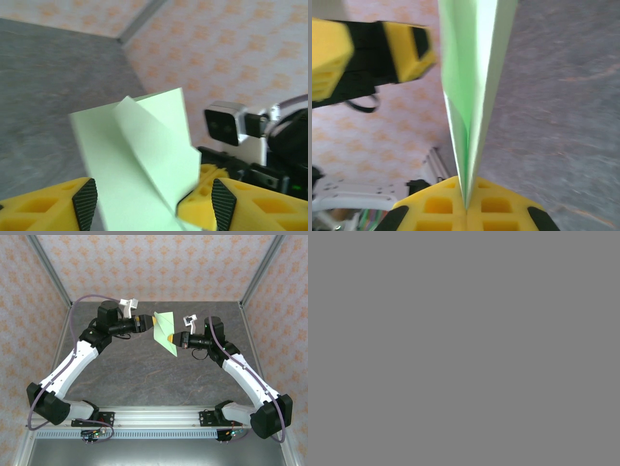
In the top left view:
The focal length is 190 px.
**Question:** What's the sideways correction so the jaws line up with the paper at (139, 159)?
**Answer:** Left by 1.0 cm.

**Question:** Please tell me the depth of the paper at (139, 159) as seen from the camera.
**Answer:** 13.2 cm.

